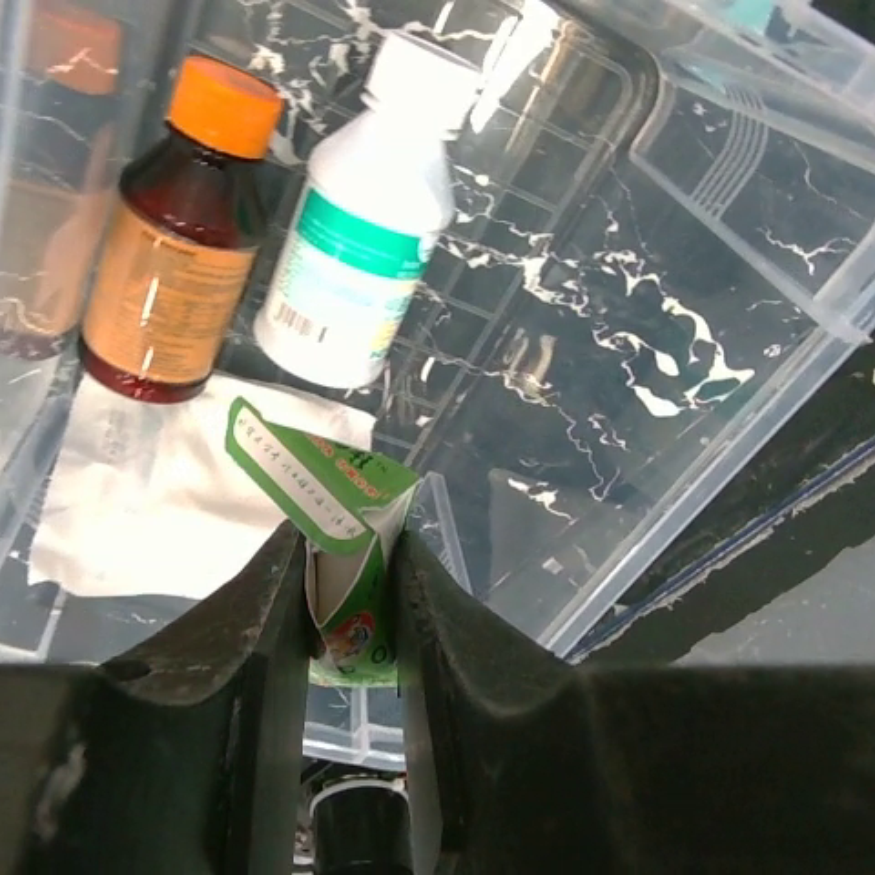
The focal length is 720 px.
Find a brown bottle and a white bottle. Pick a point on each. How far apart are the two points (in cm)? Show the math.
Brown bottle: at (186, 232), depth ≈ 20.0 cm
White bottle: at (372, 214), depth ≈ 19.9 cm
Gap across the image ≈ 5.2 cm
Depth gap = 20.0 − 19.9 = 0.1 cm
Distance = √(gap across the image² + depth gap²) = √(5.2² + 0.1²) = 5.2 cm
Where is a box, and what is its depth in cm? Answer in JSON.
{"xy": [746, 177], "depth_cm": 17.7}
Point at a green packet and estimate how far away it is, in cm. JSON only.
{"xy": [349, 496], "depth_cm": 12.1}
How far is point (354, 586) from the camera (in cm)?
11.9
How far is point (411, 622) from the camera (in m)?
0.094
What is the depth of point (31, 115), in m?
0.121
